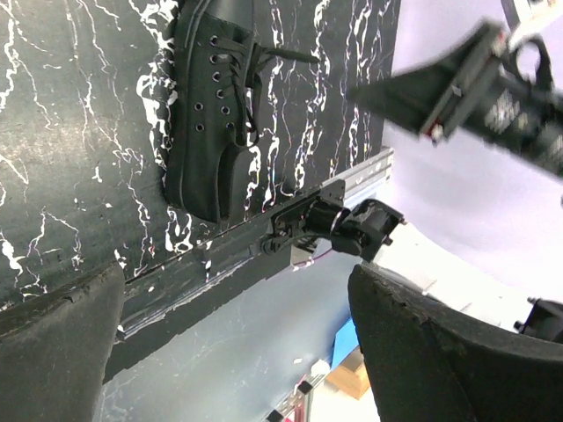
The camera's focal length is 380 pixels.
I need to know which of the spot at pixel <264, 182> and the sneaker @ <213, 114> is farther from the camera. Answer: spot at pixel <264, 182>
